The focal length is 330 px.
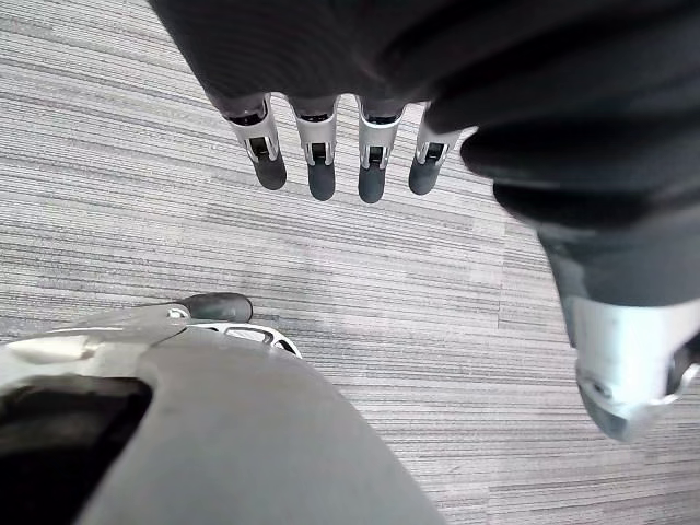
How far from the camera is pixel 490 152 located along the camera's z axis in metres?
0.07

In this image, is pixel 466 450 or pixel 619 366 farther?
pixel 466 450

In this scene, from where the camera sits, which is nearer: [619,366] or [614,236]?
[614,236]

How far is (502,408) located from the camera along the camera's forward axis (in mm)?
704

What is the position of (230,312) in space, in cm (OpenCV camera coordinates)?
(-20.1, 6.1, 51.5)

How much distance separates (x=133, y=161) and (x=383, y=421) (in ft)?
1.95

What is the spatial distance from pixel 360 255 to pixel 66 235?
0.43 metres

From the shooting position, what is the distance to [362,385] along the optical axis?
1.968 ft

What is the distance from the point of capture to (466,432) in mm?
676

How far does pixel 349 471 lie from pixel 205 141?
21.80 inches

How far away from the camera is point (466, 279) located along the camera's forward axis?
669 mm

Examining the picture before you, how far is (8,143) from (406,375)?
705mm

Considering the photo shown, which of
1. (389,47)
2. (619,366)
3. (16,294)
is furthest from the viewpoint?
(16,294)

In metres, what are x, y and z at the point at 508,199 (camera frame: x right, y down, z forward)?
(0.036, -0.018, 0.082)

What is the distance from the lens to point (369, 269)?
0.60 meters

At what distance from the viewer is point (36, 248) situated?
1.508ft

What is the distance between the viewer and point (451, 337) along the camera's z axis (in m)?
0.66

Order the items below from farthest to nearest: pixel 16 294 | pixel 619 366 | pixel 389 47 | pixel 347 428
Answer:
pixel 16 294 > pixel 347 428 > pixel 619 366 > pixel 389 47

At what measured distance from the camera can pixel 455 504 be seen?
2.189 ft

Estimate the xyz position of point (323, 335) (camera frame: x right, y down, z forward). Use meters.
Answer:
(-0.064, 0.108, 0.575)

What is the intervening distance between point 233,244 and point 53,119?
0.29m

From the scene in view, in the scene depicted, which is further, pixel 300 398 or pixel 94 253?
pixel 94 253

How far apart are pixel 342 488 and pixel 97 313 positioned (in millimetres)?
546
